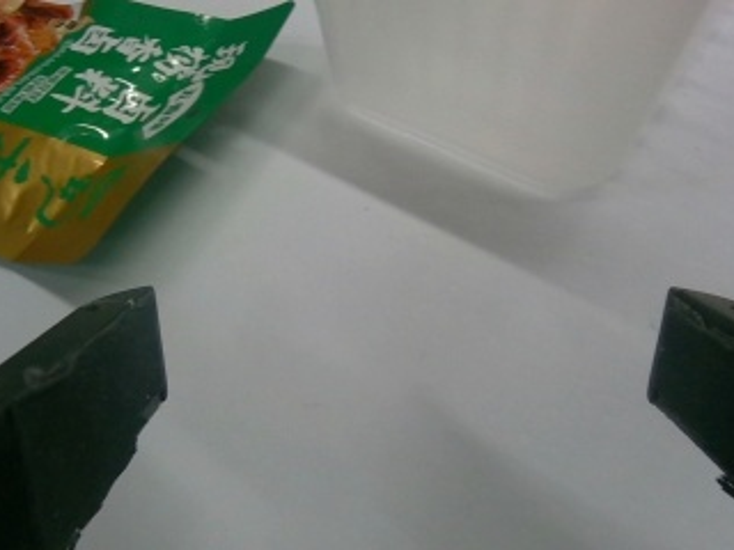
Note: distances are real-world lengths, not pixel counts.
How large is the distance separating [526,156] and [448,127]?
0.110 ft

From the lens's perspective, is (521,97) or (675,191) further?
(675,191)

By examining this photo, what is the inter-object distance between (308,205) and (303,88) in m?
0.078

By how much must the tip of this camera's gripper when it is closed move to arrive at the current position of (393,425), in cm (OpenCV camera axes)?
(0.0, 3.6, 3.4)

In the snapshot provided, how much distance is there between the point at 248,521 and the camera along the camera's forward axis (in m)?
0.134

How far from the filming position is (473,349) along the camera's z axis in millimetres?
159

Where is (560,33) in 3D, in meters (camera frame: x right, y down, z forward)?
(0.056, -0.070, 0.144)

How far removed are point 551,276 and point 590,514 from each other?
0.249 ft

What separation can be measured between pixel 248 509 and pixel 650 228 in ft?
0.543

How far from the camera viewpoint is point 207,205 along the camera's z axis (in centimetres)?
20.1

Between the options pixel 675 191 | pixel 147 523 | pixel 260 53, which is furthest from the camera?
pixel 260 53

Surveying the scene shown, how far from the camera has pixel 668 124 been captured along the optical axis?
8.42 inches

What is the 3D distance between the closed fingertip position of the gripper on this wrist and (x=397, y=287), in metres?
0.061

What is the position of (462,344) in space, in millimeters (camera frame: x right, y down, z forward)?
(30, 22, 160)

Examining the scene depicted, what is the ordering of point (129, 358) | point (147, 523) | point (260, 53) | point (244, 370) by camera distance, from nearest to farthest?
point (129, 358), point (147, 523), point (244, 370), point (260, 53)

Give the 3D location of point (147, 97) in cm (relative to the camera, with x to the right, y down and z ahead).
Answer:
(-10.2, -8.3, 22.9)

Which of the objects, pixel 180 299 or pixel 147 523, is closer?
pixel 147 523

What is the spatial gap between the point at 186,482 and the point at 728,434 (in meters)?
0.129

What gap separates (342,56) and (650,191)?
13.3 centimetres

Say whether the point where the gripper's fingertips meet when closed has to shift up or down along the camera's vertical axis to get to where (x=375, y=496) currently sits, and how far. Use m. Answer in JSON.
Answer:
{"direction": "down", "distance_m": 0.052}

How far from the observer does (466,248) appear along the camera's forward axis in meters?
0.181

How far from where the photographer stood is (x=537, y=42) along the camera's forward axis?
0.150m

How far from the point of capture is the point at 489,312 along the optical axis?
0.166 m

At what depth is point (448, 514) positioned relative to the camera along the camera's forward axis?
132 mm

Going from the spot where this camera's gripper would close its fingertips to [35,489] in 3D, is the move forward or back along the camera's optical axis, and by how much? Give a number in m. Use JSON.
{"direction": "back", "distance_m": 0.056}

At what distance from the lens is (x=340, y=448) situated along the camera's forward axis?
14.3cm

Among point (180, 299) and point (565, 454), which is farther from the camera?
point (180, 299)
